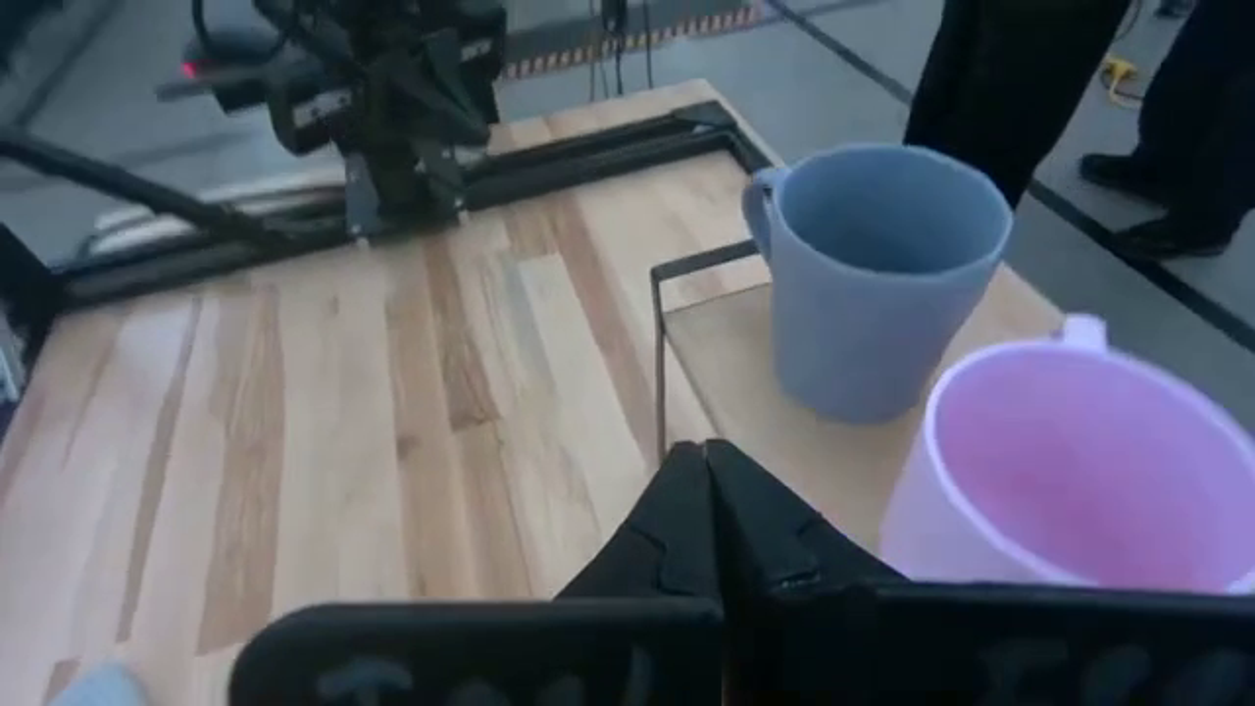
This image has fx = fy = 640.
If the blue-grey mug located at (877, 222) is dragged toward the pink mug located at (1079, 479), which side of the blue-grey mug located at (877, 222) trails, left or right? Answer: left
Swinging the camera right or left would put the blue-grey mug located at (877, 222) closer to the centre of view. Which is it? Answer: right
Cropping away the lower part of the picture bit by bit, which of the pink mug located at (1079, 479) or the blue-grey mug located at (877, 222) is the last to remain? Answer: the blue-grey mug
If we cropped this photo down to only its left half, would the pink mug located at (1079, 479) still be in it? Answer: no
